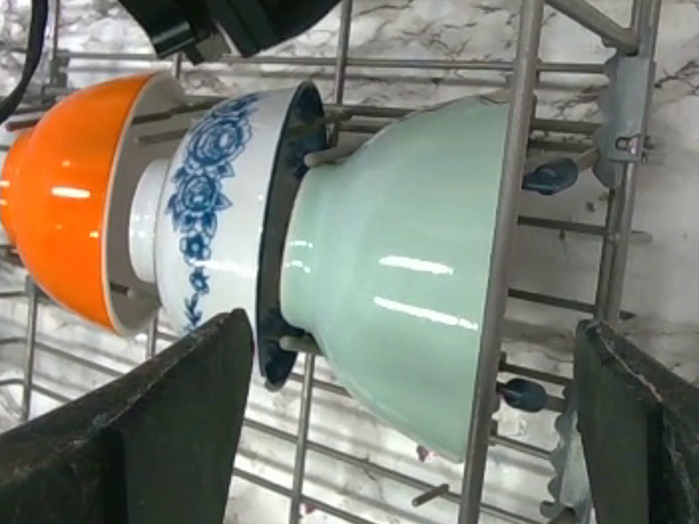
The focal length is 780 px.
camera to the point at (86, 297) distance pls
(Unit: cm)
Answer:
~32.5cm
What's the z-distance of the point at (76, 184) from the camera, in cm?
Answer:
~30.9cm
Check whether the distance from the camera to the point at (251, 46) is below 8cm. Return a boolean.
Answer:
false
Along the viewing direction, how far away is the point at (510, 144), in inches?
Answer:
~6.4in
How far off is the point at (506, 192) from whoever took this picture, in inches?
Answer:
~6.6in
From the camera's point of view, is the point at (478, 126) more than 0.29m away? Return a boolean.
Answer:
false
